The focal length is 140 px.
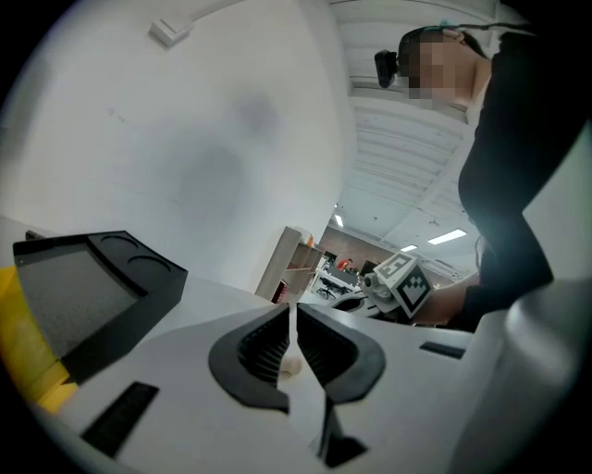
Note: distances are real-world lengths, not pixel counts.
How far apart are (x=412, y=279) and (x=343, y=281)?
3.609 m

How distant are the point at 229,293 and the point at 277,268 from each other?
56.2 centimetres

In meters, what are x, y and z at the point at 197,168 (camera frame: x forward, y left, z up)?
(0.372, 0.316, 0.215)

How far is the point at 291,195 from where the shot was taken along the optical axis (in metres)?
0.901

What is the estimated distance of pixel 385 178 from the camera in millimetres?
2180

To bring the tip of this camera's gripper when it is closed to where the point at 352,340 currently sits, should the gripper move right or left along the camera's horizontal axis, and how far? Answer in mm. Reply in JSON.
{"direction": "right", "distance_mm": 18}

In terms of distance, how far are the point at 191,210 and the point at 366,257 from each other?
575.6 centimetres

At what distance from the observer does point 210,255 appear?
54.3cm

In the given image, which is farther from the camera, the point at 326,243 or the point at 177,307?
the point at 326,243

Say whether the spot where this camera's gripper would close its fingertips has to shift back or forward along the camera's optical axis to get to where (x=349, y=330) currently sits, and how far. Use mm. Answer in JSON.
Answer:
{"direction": "back", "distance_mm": 51}

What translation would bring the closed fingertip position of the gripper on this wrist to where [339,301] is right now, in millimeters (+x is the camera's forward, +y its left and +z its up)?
(127, -74, -68)

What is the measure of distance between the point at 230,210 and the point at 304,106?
72.3cm

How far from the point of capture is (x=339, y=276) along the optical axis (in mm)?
3532

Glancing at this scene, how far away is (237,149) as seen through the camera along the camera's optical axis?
45.9 cm

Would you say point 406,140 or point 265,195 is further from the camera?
point 406,140

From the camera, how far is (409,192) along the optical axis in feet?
6.993

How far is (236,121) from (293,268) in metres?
0.979

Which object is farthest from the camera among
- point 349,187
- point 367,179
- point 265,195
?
point 349,187

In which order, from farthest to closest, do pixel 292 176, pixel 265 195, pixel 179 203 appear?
1. pixel 292 176
2. pixel 265 195
3. pixel 179 203

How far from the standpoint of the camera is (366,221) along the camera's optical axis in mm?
4591

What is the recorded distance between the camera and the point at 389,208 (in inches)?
117.94

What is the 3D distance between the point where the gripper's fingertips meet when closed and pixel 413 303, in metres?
0.170

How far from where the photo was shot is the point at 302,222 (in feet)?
3.960

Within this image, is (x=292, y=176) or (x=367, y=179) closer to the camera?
(x=292, y=176)

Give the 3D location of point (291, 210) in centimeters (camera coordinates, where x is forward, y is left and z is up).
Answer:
(98.0, 2.5, 17.7)

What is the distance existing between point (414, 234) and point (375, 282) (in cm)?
466.2

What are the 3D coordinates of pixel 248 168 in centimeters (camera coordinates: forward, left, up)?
(54.1, 19.8, 28.1)
